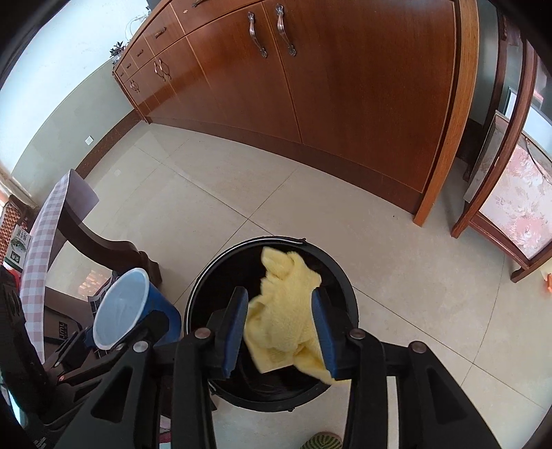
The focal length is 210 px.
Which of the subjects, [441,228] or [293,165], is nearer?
[441,228]

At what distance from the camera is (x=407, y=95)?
26.5 cm

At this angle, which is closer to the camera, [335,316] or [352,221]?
[335,316]

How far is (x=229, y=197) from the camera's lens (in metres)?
0.724

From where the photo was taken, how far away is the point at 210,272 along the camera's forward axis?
307 millimetres

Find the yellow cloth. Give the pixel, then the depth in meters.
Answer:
(285, 311), 0.153 meters

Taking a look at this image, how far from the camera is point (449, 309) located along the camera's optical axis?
373mm

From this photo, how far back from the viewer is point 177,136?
1149 mm

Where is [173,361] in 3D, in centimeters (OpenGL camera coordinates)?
(-4.0, -4.7, -6.4)

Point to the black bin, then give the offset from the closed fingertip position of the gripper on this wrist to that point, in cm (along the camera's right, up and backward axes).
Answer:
(340, 276), offset (7.8, -1.2, -12.8)

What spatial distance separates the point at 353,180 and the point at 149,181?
100.7 cm

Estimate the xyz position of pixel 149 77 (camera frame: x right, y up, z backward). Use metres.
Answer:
(-0.761, 0.948, -0.802)

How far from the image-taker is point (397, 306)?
0.421 meters

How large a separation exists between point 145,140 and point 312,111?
1.576 metres

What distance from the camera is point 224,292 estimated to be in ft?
1.135

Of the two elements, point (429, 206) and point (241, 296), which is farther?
point (429, 206)

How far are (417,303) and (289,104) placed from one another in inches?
23.73

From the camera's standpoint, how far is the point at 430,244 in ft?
1.526

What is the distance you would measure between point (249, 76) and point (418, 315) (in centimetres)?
76.9
